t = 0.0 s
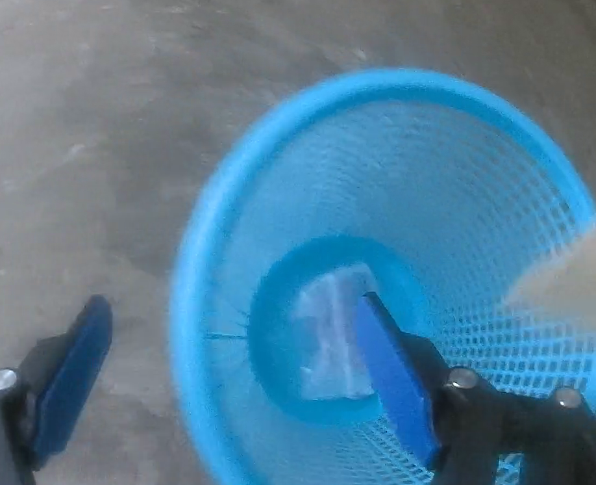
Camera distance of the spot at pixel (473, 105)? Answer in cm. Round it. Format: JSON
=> {"answer_cm": 19}
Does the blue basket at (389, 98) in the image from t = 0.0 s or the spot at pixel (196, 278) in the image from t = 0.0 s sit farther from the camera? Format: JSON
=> {"answer": "blue basket at (389, 98) in the image from t = 0.0 s"}
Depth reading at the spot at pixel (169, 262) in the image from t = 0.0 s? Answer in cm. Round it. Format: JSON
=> {"answer_cm": 34}
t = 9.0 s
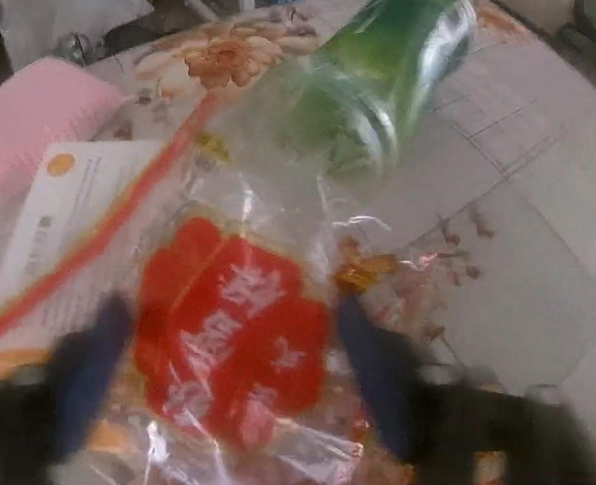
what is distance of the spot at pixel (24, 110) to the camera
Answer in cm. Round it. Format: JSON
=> {"answer_cm": 17}
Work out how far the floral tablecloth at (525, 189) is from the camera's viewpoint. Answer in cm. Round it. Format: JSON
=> {"answer_cm": 20}
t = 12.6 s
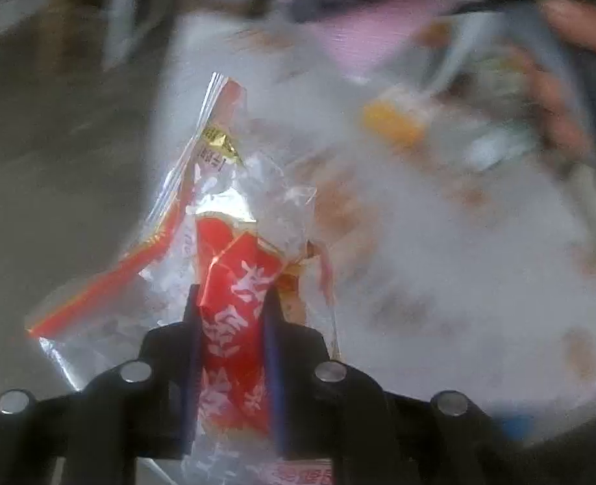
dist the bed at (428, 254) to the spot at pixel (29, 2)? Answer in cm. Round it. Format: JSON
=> {"answer_cm": 179}
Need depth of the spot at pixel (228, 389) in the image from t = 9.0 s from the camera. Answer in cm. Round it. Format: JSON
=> {"answer_cm": 10}
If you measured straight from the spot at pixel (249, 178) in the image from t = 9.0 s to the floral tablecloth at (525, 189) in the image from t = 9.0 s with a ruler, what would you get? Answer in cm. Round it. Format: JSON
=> {"answer_cm": 17}
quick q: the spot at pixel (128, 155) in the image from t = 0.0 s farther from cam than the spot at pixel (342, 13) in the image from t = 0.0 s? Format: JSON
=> {"answer": false}
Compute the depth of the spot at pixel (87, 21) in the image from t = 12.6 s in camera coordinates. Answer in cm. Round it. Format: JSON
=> {"answer_cm": 137}
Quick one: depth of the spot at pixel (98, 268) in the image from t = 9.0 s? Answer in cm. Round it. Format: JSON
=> {"answer_cm": 13}
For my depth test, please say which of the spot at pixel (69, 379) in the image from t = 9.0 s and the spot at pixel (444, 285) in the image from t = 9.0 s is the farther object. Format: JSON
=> {"answer": "spot at pixel (444, 285) in the image from t = 9.0 s"}
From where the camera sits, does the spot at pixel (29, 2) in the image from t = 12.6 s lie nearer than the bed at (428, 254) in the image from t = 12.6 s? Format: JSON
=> {"answer": false}
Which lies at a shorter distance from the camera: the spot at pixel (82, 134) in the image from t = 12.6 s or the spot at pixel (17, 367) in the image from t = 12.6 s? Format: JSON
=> {"answer": "spot at pixel (17, 367) in the image from t = 12.6 s"}
